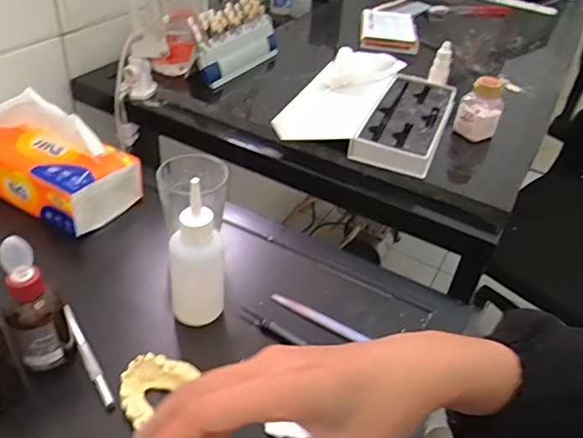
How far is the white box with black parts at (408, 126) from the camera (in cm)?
65.7
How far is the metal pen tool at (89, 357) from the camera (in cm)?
44.0
